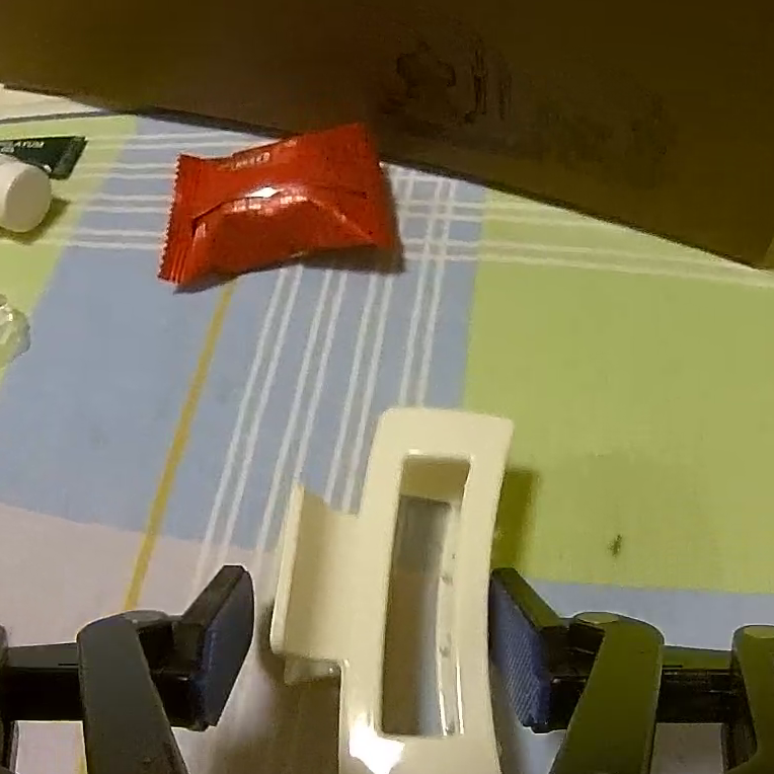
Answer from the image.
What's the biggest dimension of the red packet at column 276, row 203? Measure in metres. Approximately 0.072 m
